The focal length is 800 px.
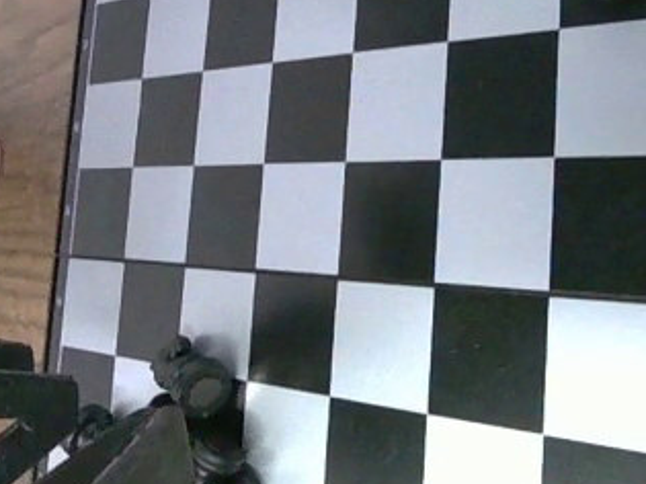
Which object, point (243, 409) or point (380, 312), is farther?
point (243, 409)

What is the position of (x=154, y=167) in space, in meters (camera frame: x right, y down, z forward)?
(-0.057, -0.026, 0.281)

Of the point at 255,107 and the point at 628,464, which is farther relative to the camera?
the point at 255,107

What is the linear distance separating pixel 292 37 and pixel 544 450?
139 millimetres

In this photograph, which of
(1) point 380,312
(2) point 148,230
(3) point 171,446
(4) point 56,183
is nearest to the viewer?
(3) point 171,446

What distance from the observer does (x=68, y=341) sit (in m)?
0.305

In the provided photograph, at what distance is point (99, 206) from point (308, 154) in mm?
99

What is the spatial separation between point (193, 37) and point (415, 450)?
15.4 centimetres

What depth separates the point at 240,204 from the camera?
252 mm

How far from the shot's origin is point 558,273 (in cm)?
18.4

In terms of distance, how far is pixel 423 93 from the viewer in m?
0.211

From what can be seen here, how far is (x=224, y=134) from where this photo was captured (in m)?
0.259

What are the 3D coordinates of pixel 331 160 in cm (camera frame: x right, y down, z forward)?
(0.3, -2.3, 23.1)

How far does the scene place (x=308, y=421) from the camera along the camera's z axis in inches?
9.06

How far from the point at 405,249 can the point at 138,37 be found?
0.461 ft

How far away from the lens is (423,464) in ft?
0.675

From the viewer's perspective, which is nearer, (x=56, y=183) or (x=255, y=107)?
(x=255, y=107)

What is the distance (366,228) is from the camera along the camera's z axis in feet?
0.725

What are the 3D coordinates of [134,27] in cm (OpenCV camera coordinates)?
(-6.8, -7.8, 29.4)

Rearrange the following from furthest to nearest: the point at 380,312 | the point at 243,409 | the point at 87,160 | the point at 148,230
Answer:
the point at 87,160, the point at 148,230, the point at 243,409, the point at 380,312

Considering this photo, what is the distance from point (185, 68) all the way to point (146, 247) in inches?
2.43

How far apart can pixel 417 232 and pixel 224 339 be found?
76mm

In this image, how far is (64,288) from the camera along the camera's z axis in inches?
12.16
